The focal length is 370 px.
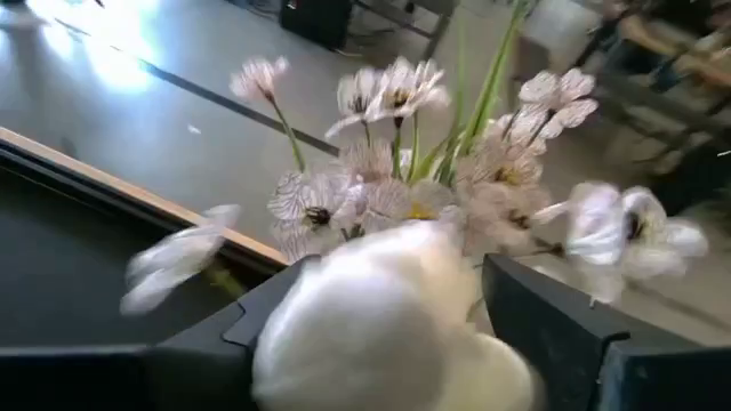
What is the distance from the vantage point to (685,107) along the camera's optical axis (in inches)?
107.15

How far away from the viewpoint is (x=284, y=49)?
99.91 inches

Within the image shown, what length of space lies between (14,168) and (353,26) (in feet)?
9.551

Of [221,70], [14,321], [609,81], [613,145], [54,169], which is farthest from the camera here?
[613,145]

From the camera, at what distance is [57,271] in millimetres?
341

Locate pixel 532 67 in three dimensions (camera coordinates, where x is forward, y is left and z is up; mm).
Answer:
(3780, -1634, 1414)

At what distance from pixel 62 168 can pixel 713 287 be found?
10.152 ft

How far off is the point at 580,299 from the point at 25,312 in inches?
16.41

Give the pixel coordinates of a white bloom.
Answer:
(383, 320)

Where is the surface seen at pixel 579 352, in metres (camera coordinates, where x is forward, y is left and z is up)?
(0.065, -0.036, -0.026)

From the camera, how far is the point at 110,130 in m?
1.604

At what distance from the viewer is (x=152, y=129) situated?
1687mm

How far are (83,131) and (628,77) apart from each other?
3.517 metres

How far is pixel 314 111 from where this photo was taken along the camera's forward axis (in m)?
2.172

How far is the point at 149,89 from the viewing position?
1.849 metres

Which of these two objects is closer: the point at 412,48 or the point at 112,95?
the point at 112,95

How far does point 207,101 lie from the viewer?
6.341ft

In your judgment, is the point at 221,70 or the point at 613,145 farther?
the point at 613,145
